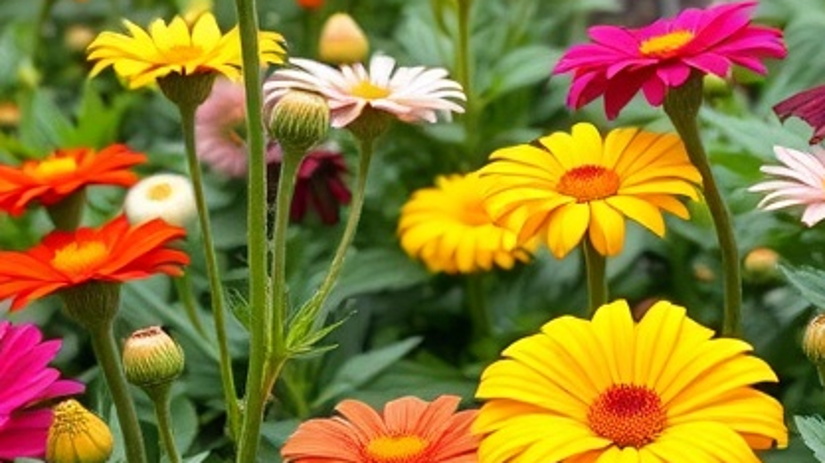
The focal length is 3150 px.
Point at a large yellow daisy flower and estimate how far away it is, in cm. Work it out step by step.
Location: (630, 426)
Edge pixels: (479, 416), (784, 430)
Apparent size = √((784 - 479)² + (430 - 416)²) = 305 px
Real size ≈ 11.3 cm
Depth = focal length · real size / apparent size = 3150 · 11.3 / 305 = 116.7 cm
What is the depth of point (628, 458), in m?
1.148
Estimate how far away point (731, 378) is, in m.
1.184
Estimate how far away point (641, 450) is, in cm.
115.6
